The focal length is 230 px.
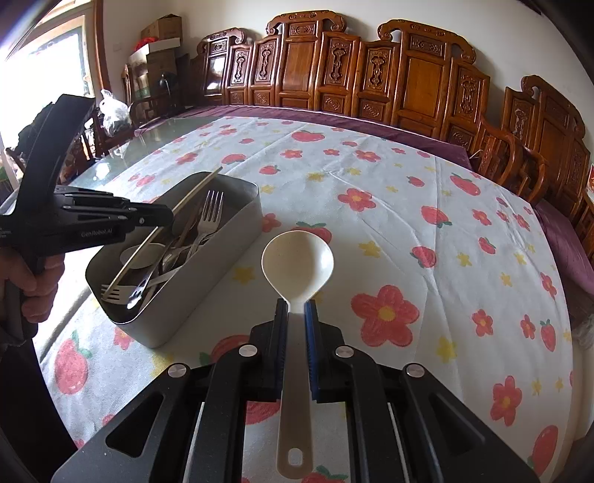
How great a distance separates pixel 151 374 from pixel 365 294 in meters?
0.22

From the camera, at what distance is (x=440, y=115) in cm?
80.7

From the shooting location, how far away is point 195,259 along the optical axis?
0.18 meters

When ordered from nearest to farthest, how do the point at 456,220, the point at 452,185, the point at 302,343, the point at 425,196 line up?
the point at 302,343
the point at 456,220
the point at 425,196
the point at 452,185

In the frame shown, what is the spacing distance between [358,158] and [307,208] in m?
0.20

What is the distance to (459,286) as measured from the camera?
21.6 cm

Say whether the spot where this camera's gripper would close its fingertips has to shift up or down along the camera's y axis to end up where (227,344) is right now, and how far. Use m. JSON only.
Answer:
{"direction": "down", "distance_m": 0.046}

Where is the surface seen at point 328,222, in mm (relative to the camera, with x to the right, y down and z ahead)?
(42, -36, 288)

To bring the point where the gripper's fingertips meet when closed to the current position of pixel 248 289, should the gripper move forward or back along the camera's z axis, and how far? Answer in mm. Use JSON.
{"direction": "forward", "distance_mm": 94}

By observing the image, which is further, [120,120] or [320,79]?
[120,120]

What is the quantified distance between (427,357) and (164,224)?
0.28 m

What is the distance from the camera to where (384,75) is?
0.84 meters

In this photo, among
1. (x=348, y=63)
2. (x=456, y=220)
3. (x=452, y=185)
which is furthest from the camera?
(x=348, y=63)

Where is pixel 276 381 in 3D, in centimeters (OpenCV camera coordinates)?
(-0.6, 4.5, 6.9)

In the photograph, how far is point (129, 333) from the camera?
0.480 feet

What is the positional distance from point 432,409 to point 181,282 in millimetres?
190

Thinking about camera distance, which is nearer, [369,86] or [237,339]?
[237,339]

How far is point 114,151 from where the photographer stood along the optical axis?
610 millimetres

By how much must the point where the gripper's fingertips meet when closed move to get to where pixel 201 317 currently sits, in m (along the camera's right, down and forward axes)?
(-0.092, 0.028, 0.071)

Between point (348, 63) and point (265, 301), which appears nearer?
point (265, 301)

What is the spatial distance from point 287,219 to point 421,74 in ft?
3.71

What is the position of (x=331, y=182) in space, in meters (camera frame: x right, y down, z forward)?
(0.058, -0.109, 0.353)

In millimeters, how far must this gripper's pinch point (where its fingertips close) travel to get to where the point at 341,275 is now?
114

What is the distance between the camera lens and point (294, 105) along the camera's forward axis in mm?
1165

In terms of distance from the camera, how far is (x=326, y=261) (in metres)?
0.17

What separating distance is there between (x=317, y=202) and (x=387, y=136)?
741 millimetres

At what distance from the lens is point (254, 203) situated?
0.770 feet
